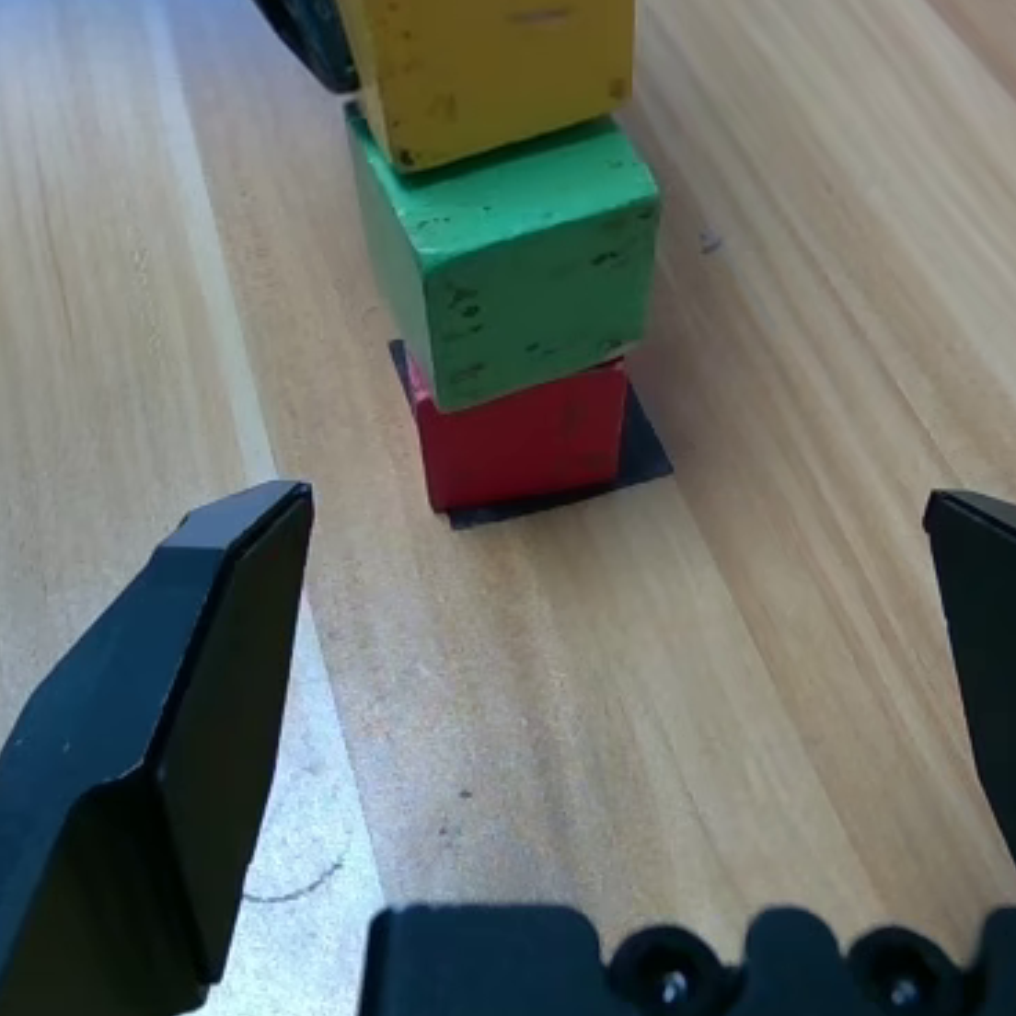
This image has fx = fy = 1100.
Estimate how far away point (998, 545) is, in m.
0.112
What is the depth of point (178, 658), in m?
0.088
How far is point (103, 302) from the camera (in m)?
0.265
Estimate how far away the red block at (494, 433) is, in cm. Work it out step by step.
Actual size ~ 4.0 cm
Edges: (421, 433), (619, 433)
Size in the image = 619 - 421 = 198 px
Distance from the camera = focal length * actual size / size in the image = 1100 * 4.0 / 198 = 22.2 cm
